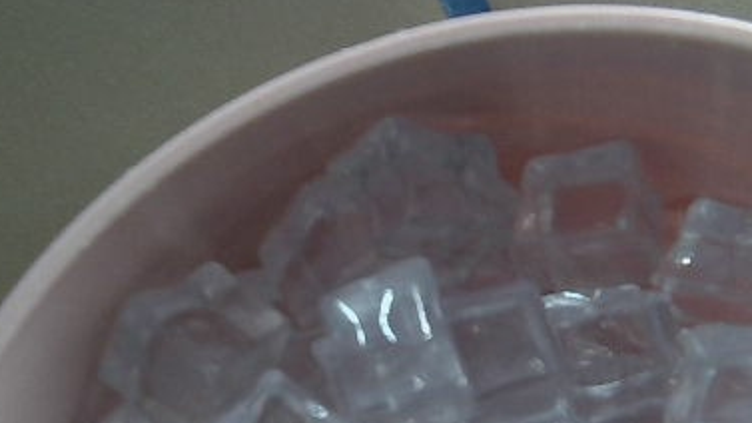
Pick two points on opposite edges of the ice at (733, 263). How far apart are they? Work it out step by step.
Actual size ≈ 2.2 cm
Edges: (725, 321), (742, 208)
Apparent size = √((742 - 725)² + (321 - 208)²) = 114 px
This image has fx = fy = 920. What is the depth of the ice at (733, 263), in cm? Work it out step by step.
Distance = focal length · actual size / apparent size = 920 · 2.2 / 114 = 17.8 cm
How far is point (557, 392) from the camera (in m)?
0.17
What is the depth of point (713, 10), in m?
0.22
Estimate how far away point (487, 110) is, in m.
0.15
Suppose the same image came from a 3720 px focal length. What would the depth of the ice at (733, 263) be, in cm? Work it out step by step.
Distance = focal length · actual size / apparent size = 3720 · 2.2 / 114 = 71.8 cm
